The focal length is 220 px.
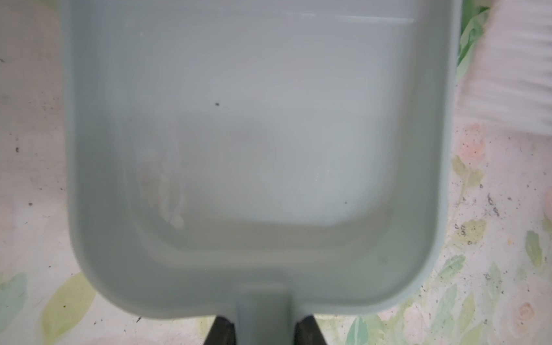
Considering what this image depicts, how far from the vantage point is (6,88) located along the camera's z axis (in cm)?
13.7

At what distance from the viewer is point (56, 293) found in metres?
0.148

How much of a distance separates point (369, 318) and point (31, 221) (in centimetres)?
29.7

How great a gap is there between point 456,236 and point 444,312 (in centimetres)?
8.1

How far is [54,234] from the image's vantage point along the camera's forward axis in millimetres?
147

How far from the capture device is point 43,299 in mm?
146

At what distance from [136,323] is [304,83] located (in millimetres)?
201

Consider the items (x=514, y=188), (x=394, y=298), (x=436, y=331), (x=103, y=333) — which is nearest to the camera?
(x=394, y=298)

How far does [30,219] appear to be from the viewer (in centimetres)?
14.3

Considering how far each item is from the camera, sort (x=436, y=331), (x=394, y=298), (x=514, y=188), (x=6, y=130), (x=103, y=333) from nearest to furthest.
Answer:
(x=394, y=298), (x=6, y=130), (x=103, y=333), (x=436, y=331), (x=514, y=188)

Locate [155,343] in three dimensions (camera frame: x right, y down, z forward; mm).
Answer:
(-96, 127, 168)

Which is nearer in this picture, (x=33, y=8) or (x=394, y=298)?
(x=394, y=298)

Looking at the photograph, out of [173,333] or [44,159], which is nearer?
[44,159]

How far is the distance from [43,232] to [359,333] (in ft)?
0.926

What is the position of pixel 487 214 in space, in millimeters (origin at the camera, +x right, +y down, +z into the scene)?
(249, 47, 272)

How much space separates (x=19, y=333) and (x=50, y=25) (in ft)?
0.659

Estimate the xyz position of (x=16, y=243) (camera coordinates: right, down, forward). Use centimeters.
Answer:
(-17.8, 4.6, 14.1)

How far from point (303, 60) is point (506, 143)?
1.076 feet

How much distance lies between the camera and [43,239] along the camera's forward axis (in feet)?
0.476

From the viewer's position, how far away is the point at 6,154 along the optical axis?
0.452ft

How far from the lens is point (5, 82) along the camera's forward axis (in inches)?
5.38

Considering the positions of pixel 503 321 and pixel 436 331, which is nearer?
pixel 436 331

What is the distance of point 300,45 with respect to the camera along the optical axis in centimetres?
8.5
